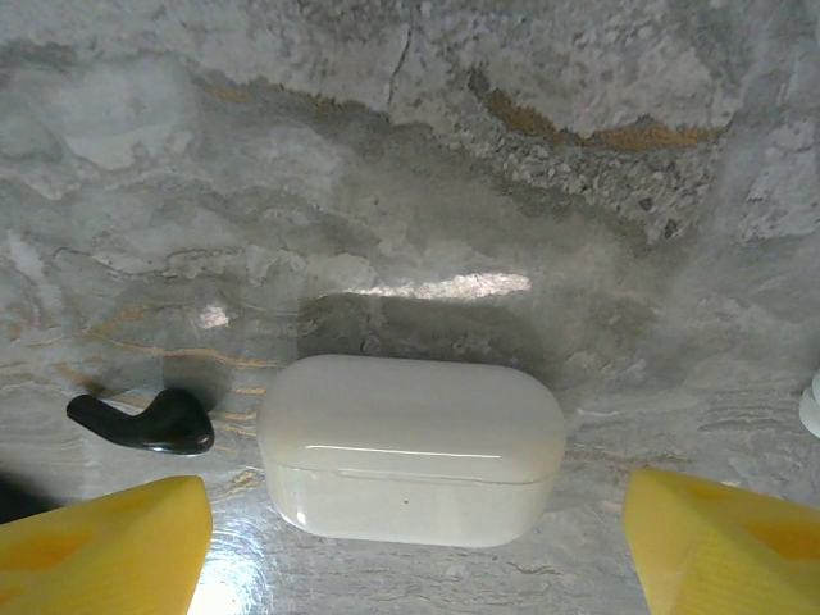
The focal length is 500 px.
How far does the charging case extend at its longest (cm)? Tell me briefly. 5.6 centimeters.
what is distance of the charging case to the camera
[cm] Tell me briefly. I'd estimate 8.8 centimeters.
